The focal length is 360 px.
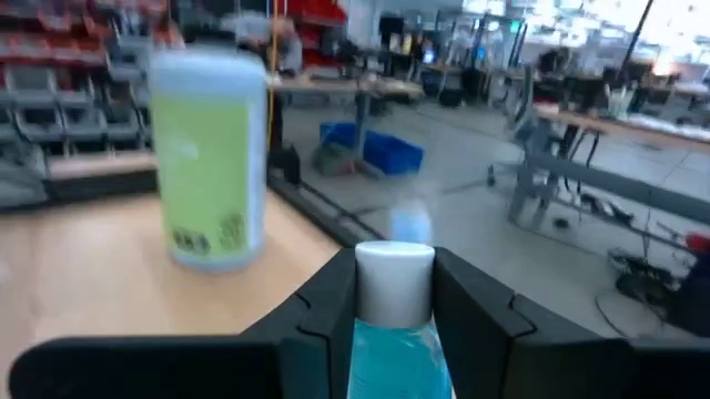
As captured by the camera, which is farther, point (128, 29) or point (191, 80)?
point (128, 29)

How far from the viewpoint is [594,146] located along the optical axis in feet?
8.63

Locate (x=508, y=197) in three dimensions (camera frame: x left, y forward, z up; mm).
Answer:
(-1298, 3054, 22)

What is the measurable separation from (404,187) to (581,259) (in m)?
1.34

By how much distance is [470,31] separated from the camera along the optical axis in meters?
5.55

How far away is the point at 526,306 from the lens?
6.8 cm

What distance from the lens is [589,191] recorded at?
2.44 m

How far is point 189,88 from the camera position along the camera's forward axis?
1.002ft

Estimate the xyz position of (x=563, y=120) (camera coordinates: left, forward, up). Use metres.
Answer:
(-1.274, 2.199, 0.496)

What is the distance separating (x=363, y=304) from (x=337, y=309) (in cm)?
3.4

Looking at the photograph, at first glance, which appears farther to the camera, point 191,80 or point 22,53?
point 22,53

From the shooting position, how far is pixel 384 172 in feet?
10.45

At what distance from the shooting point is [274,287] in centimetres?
37.5

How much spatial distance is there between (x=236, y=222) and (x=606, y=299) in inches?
84.42

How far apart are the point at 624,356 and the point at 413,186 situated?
301.5cm

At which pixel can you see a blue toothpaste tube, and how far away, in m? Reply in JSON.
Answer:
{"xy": [391, 321], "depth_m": 0.100}

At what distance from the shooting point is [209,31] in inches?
73.46

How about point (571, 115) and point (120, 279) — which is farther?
point (571, 115)
